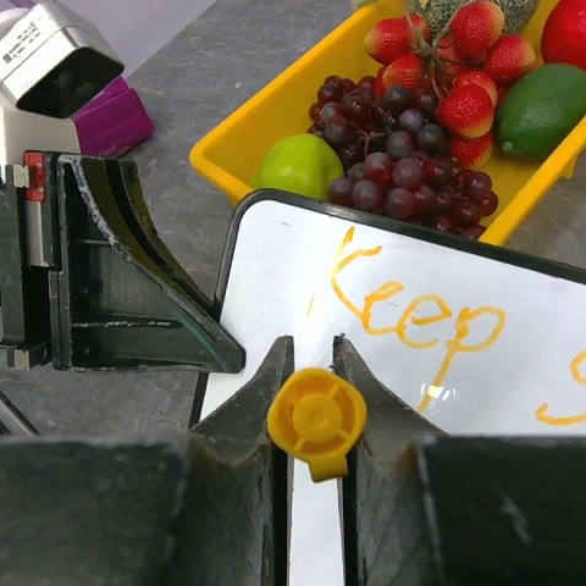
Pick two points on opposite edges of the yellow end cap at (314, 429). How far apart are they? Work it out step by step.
Real span: about 1.6 cm
Endpoints: (295, 458), (347, 381)
Apparent span = sqrt((347 - 295)^2 + (458 - 381)^2) = 93 px
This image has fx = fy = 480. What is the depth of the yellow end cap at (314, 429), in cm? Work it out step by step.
Distance from the camera = focal length * real span / apparent span = 480 * 1.6 / 93 = 8.3 cm
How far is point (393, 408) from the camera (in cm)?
9.3
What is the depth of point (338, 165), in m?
0.378
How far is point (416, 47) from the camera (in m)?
0.393
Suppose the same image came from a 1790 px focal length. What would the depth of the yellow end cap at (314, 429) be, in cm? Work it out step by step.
Distance from the camera = focal length * real span / apparent span = 1790 * 1.6 / 93 = 30.8 cm
